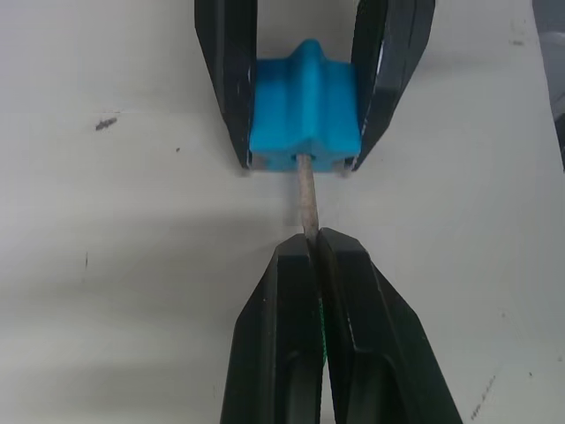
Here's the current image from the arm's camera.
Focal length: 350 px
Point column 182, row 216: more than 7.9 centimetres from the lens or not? Yes.
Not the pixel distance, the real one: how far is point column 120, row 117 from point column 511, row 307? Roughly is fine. About 15 centimetres apart.
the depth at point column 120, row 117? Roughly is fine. Maybe 12 centimetres.
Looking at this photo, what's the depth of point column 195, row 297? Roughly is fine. It's roughly 11 centimetres from the lens.
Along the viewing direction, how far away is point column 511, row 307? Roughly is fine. Approximately 12 centimetres.
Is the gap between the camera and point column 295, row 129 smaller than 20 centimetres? Yes.
